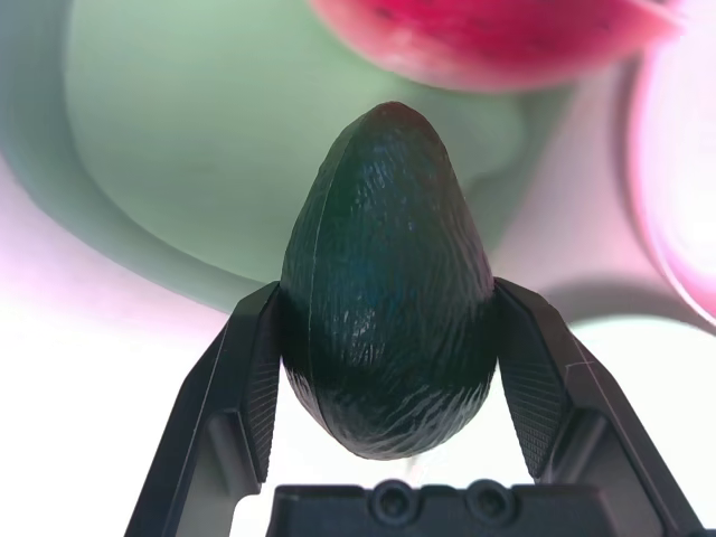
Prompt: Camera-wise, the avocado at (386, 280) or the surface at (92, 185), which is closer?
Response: avocado at (386, 280)

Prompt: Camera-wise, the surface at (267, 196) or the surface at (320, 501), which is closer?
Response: surface at (320, 501)

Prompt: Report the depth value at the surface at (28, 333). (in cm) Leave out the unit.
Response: 18.9

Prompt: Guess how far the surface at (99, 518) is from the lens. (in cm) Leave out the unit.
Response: 20.3

